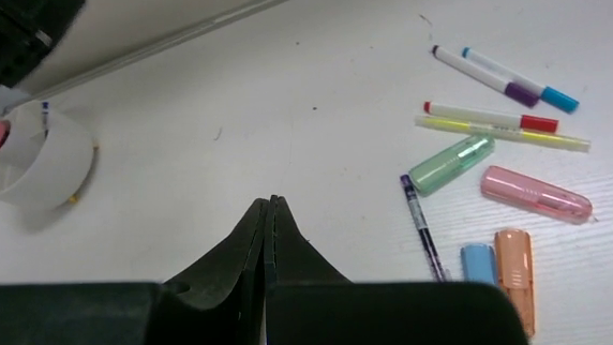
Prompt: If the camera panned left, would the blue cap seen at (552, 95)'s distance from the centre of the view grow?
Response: yes

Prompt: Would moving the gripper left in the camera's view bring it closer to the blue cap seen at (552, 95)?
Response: no

